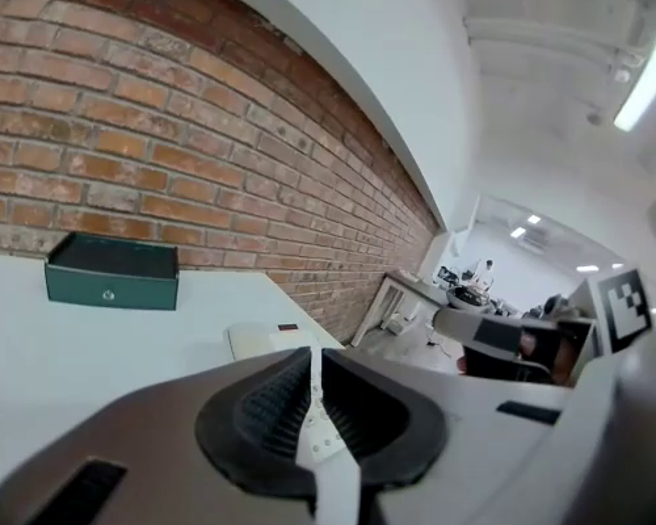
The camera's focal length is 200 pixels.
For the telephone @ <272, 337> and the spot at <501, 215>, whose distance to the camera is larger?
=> My answer is the spot at <501, 215>.
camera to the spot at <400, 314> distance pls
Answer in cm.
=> I'd say 271.6 centimeters.
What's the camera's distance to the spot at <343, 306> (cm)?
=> Approximately 131.5 centimeters.
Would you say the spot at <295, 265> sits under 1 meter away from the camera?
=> Yes.
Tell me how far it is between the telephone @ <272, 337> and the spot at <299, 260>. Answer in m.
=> It's about 0.532 meters.
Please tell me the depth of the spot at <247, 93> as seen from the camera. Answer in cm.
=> Around 37.7 centimeters.
